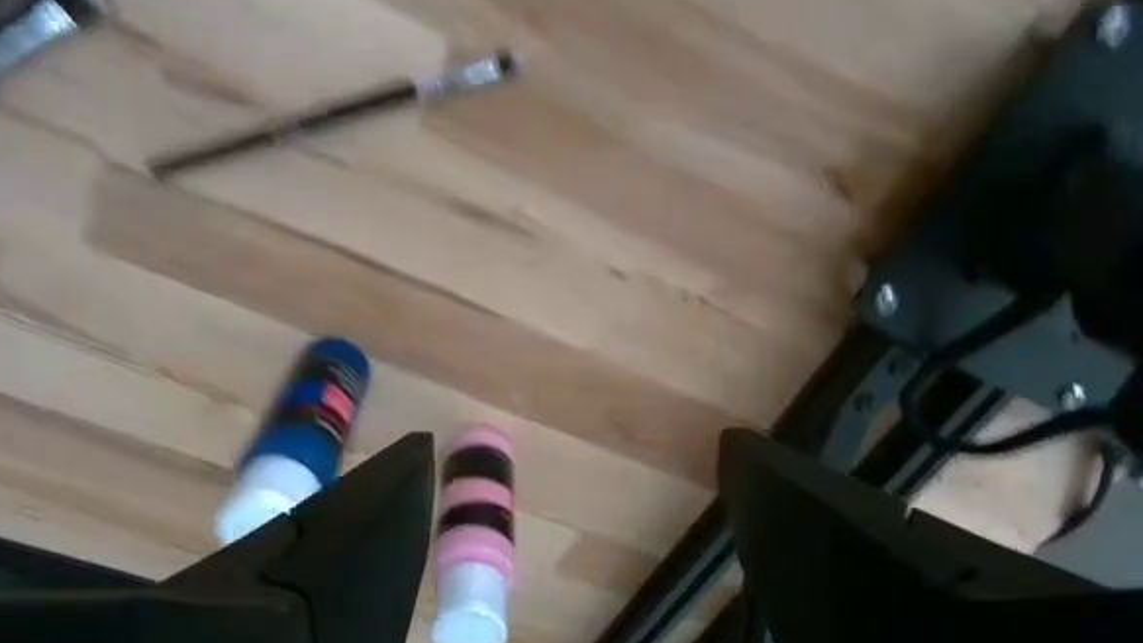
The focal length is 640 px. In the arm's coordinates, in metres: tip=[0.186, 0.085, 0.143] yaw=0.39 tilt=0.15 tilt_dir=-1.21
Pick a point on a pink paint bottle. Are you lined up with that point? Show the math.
Pink paint bottle: at (479, 479)
Where the gripper would land: (556, 192)
Gap right in the picture ≈ -0.031 m
Gap up in the picture ≈ -0.115 m
Picture right, in the arm's axes = (cos(yaw), sin(yaw)) = (cos(0.39), sin(0.39)) = (0.925, 0.380)
Picture up, in the arm's axes = (-sin(yaw), cos(yaw)) = (-0.380, 0.925)
Move = gap right × picture right + gap up × picture up = -0.031 × (0.925, 0.380) + (-0.115) × (-0.380, 0.925) = (0.015, -0.118) m
Goal = tip + move = (0.186, 0.085) + (0.015, -0.118) = (0.201, -0.033) m
Length of the move = √(0.015² + (-0.118)²) = 0.119 m
Lined up (within 0.02 m)? 0.119 ≥ 0.02, so no
